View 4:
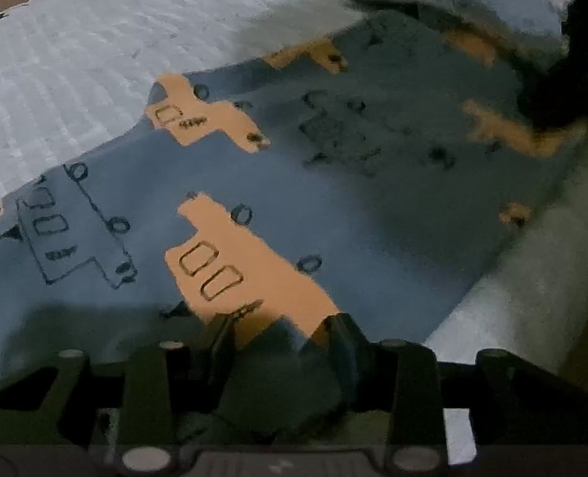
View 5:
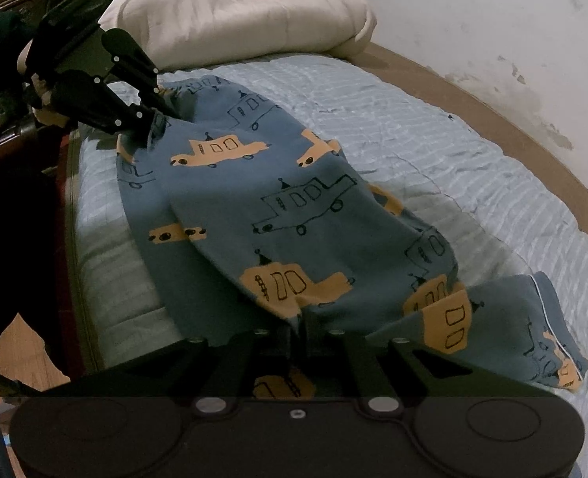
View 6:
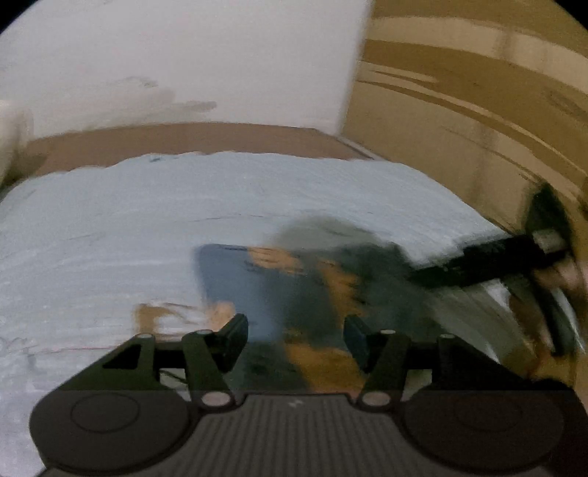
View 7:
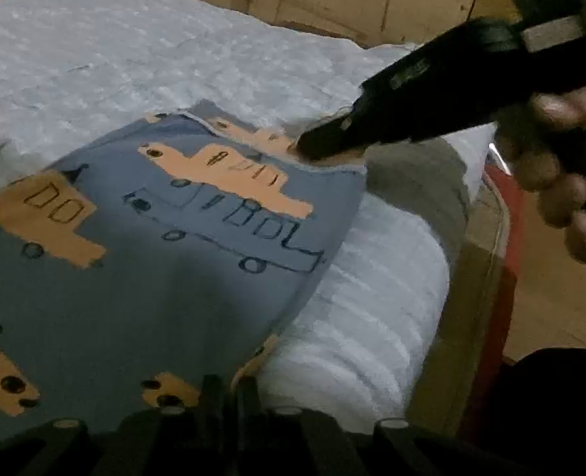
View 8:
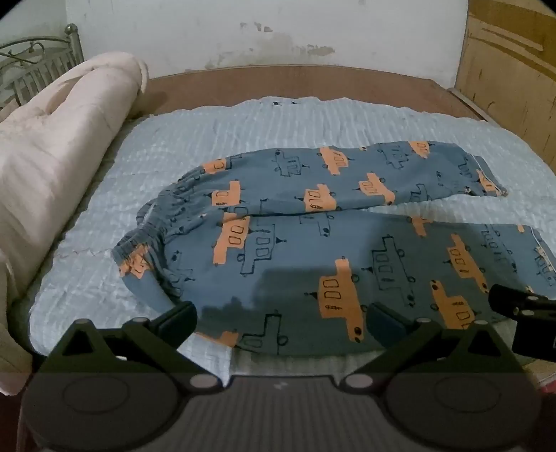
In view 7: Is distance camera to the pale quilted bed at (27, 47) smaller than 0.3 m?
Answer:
no
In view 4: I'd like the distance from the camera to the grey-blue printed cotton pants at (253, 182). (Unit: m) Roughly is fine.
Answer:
The distance between the lens and the grey-blue printed cotton pants at (253, 182) is 0.22 m.
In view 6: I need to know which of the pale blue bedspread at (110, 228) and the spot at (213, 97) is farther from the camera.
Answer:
Between the spot at (213, 97) and the pale blue bedspread at (110, 228), the one that lies farther from the camera is the spot at (213, 97).
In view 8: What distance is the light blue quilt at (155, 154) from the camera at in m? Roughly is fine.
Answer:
Along the camera's viewing axis, the light blue quilt at (155, 154) is 0.51 m out.
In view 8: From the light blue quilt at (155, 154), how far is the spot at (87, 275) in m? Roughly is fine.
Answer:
The estimated distance from the spot at (87, 275) to the light blue quilt at (155, 154) is 0.31 m.
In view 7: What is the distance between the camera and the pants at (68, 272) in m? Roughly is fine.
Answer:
From where the picture was taken, the pants at (68, 272) is about 0.18 m away.
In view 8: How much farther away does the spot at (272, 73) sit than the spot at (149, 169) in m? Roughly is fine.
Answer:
The distance from the camera to the spot at (272, 73) exceeds that to the spot at (149, 169) by 0.62 m.
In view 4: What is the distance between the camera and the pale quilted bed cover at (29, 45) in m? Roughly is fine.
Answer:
Looking through the camera, the pale quilted bed cover at (29, 45) is about 0.39 m away.
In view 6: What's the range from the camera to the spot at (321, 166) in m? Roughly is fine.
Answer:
From where the picture was taken, the spot at (321, 166) is about 0.63 m away.
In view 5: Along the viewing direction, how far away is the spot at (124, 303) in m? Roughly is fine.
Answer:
From the lens, the spot at (124, 303) is about 0.16 m away.
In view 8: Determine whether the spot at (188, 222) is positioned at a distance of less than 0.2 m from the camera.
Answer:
no
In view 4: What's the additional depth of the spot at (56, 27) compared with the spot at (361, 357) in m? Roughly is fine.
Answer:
Along the optical axis, the spot at (56, 27) is offset behind the spot at (361, 357) by 0.30 m.
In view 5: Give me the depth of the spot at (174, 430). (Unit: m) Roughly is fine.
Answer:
The spot at (174, 430) is at a depth of 0.04 m.
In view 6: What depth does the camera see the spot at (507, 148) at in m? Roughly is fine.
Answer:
The spot at (507, 148) sits 0.64 m from the camera.
